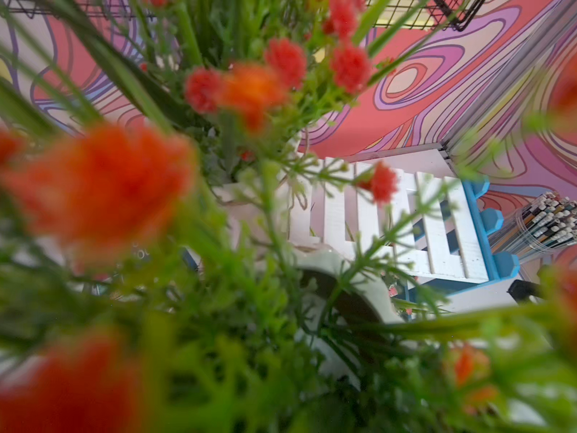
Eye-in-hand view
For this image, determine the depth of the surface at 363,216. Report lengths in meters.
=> I'd say 0.216 meters.
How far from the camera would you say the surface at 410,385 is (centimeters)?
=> Close to 6.5 centimeters.
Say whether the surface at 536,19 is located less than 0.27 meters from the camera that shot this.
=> no
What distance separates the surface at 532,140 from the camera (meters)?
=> About 0.531 meters from the camera.
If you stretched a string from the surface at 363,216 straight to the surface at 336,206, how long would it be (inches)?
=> About 1.0 inches.
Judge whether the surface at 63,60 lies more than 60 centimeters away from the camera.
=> no
